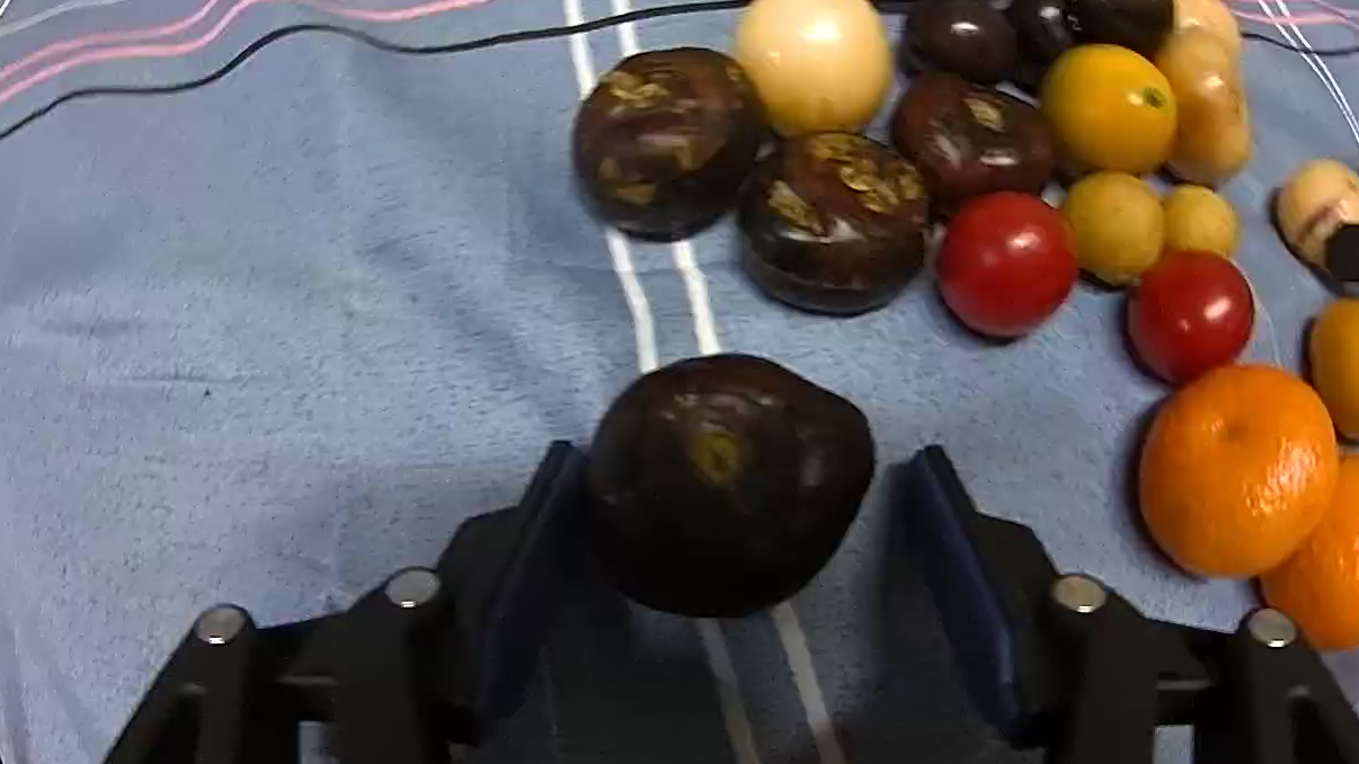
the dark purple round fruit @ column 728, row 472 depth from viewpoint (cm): 10
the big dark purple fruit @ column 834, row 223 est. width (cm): 4
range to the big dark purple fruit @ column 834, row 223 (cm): 13
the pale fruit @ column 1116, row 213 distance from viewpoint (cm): 14
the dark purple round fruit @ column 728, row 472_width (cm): 4
